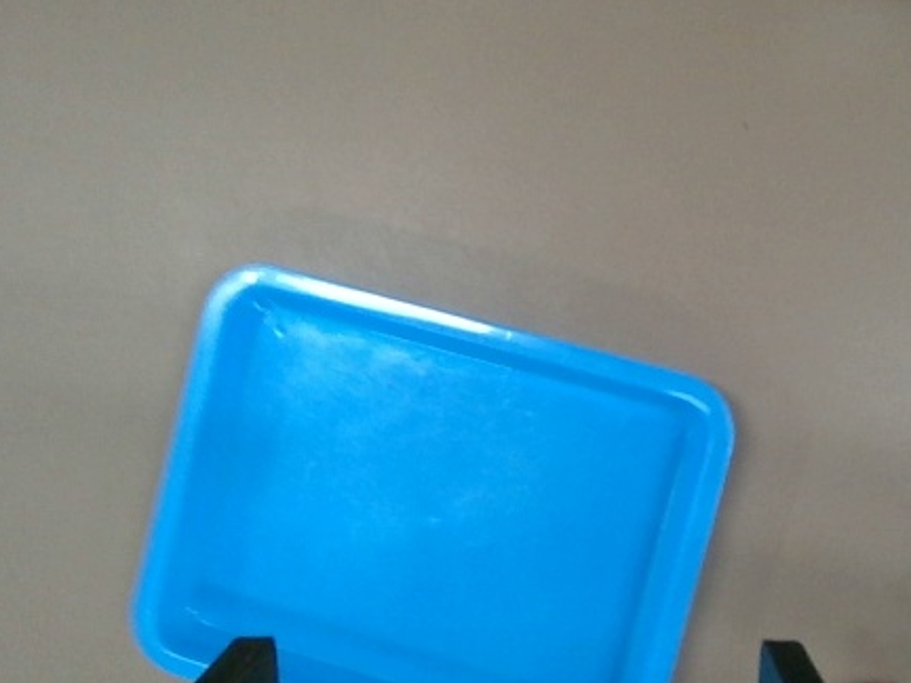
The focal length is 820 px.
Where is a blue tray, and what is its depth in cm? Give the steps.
Location: (458, 509)
Edge pixels: (166, 462), (690, 601)
Apparent size = sqrt((690 - 166)^2 + (601 - 462)^2) = 542 px
Physical size: about 33.6 cm
Depth = focal length * physical size / apparent size = 820 * 33.6 / 542 = 50.8 cm
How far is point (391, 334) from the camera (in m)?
0.519
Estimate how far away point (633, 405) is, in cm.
51.5
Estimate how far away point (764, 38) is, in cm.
50.8
